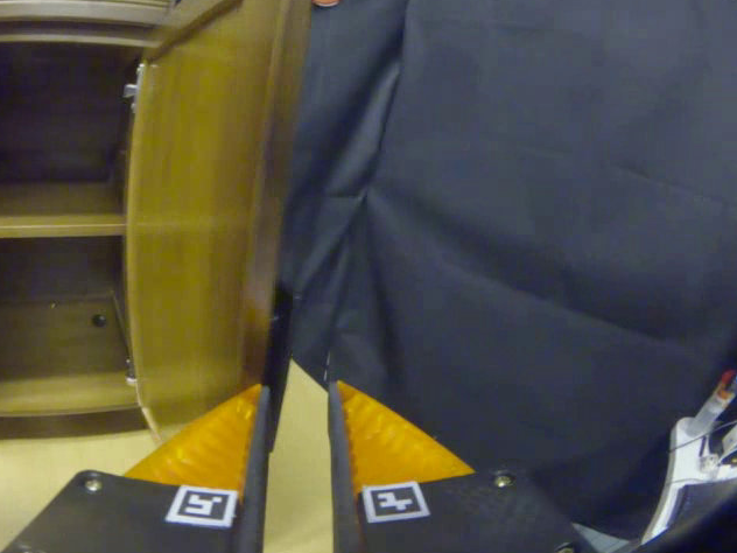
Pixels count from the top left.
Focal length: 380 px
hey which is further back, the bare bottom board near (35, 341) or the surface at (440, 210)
the surface at (440, 210)

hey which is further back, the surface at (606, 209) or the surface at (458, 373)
the surface at (458, 373)

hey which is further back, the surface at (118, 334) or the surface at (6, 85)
the surface at (118, 334)

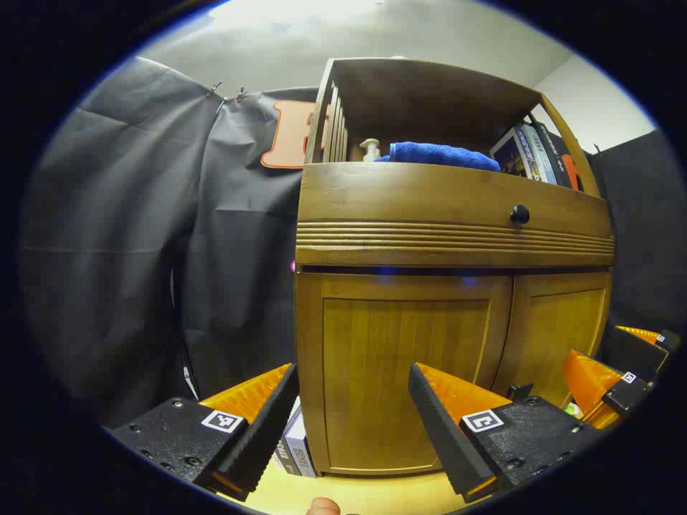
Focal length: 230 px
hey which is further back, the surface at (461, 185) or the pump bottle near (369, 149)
the pump bottle near (369, 149)

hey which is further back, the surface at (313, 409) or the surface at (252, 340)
the surface at (252, 340)

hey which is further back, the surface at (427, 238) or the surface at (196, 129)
the surface at (196, 129)

